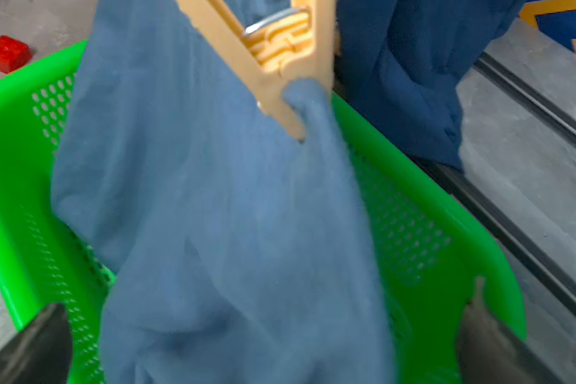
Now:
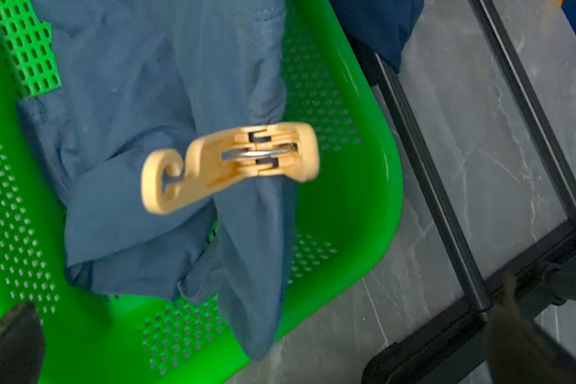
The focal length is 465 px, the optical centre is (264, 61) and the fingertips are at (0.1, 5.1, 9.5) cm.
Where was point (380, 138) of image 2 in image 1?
[475, 239]
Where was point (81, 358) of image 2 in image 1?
out of view
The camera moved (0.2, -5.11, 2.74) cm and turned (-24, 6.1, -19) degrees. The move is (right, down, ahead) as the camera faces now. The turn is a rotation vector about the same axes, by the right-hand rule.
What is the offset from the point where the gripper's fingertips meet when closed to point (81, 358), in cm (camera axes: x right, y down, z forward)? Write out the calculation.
Match in image 1: out of view, so can't triangulate
Depth ≈ 26.7 cm
Right of the camera ≈ -10.6 cm
Down from the camera ≈ 15.9 cm
From the fingertips = (right, down, depth) - fingertips = (-10.6, 15.9, 26.7) - (0.1, 5.1, 9.5) = (-10.7, 10.8, 17.2) cm
Would the fingertips close on that exact spot? no
